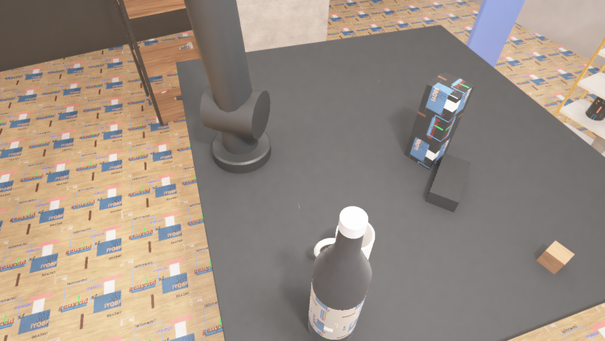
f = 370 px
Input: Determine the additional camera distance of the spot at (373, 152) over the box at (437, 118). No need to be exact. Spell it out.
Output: one hundred twenty-eight millimetres
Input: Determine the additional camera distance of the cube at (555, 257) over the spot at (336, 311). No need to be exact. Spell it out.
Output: one hundred eighty-eight millimetres
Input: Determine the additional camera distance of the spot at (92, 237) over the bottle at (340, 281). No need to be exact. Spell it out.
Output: one thousand eighty-nine millimetres
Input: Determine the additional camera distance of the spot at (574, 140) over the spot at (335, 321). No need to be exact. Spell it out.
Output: four hundred forty-one millimetres
